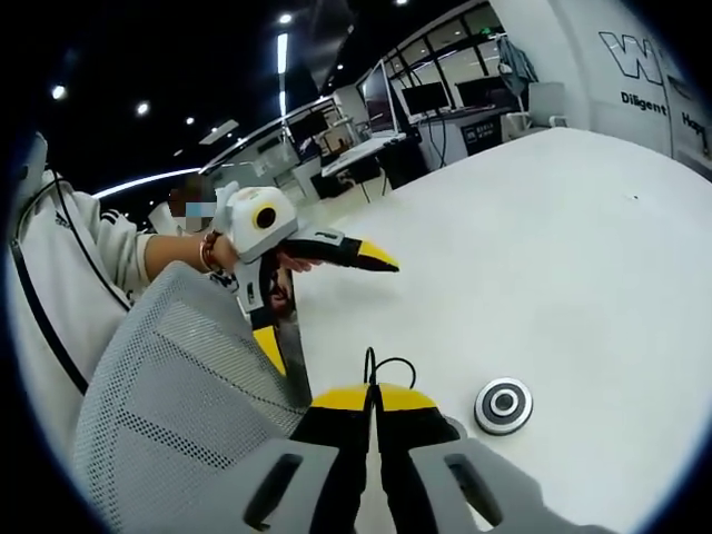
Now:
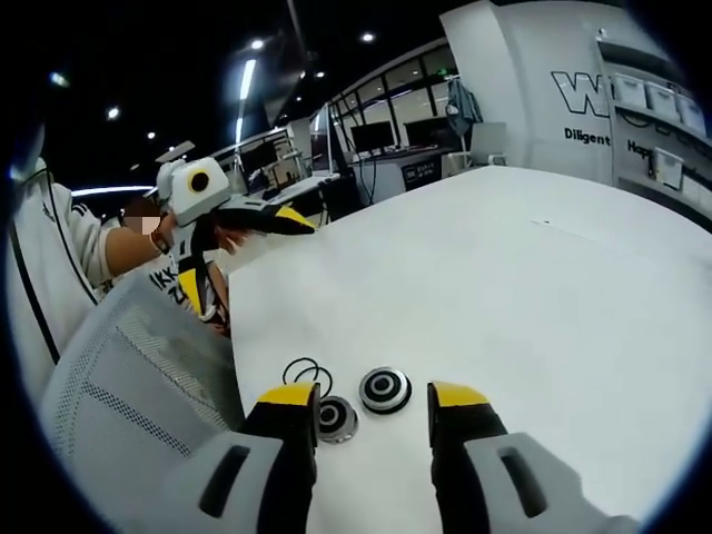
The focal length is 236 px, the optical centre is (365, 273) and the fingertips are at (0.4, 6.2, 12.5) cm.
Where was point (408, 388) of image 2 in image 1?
[531, 406]
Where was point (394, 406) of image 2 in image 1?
[513, 428]
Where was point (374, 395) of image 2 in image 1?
[493, 415]
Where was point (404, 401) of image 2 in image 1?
[524, 421]
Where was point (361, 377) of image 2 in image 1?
[477, 391]
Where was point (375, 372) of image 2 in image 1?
[496, 384]
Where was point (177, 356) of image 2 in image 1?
[236, 354]
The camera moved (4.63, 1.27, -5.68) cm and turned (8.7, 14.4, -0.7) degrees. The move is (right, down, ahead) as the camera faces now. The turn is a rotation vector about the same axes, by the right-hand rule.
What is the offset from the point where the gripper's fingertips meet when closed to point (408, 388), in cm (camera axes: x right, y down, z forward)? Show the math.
Same point in image 1: (531, 406)
Lens distortion: too large to triangulate
Depth by eye ≈ 18.0 cm
Right of the camera ≈ 3.6 cm
Down from the camera ≈ 9.8 cm
Offset = (right, down, depth) - fingertips = (3.6, 9.8, 18.0) - (0.4, 6.2, 12.5) = (3.2, 3.6, 5.5) cm
If I closed now, would that point be between the fingertips? no
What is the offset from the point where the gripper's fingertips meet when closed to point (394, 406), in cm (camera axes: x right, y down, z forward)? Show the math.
Same point in image 1: (513, 428)
Lens distortion: too large to triangulate
Depth by eye ≈ 16.8 cm
Right of the camera ≈ 2.3 cm
Down from the camera ≈ 10.8 cm
Offset = (right, down, depth) - fingertips = (2.3, 10.8, 16.8) - (0.4, 6.2, 12.5) = (1.9, 4.6, 4.3) cm
If I closed now, would that point be between the fingertips? no
